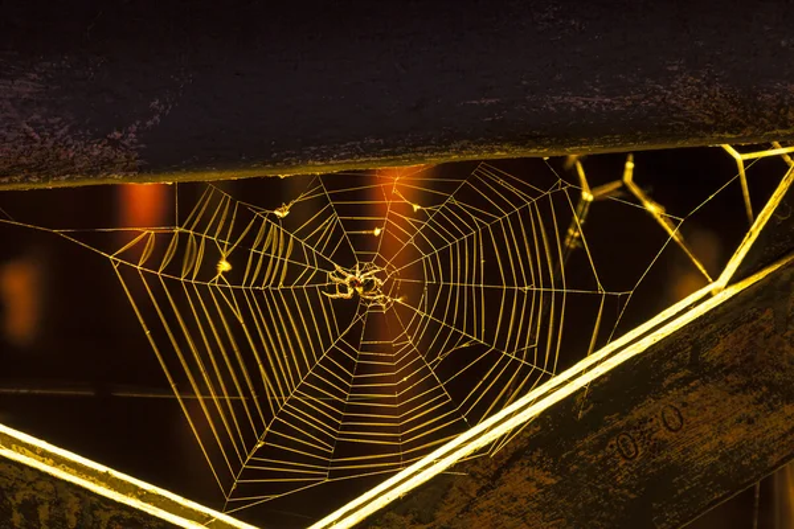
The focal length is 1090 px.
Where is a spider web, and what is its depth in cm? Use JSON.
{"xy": [346, 343], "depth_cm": 44.6}
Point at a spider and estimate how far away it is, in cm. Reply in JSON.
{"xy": [357, 283], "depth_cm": 45.9}
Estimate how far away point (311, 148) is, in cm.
25.5
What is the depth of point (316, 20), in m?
0.252
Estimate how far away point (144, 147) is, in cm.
25.4
